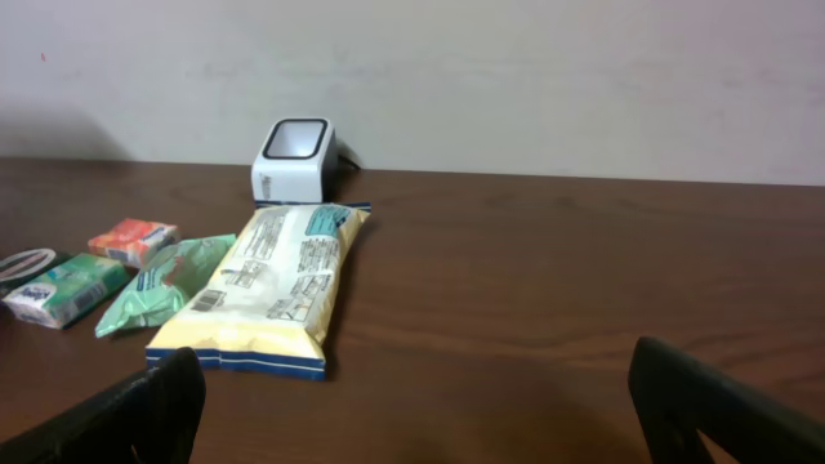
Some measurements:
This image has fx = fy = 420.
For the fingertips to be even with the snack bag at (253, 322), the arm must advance 7 inches.
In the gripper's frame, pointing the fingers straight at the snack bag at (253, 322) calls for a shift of 4 inches to the left and 5 inches down.
